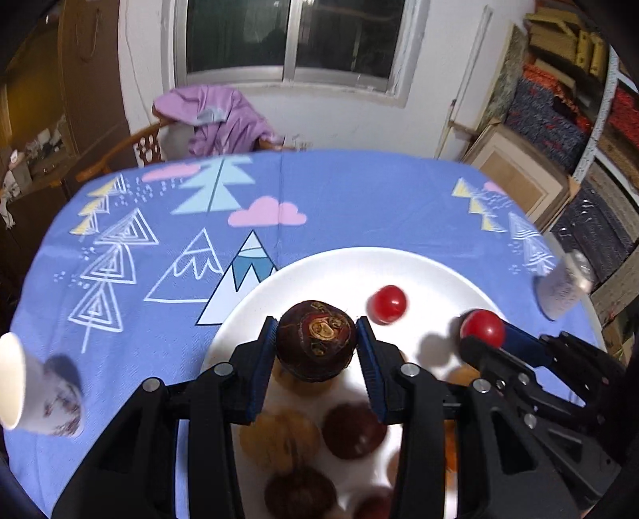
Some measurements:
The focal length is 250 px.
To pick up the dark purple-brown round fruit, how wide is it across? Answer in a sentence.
The width across the dark purple-brown round fruit works out to 37 millimeters.
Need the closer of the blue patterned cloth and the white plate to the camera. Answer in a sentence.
Of the two, the blue patterned cloth and the white plate, the one nearest the camera is the white plate.
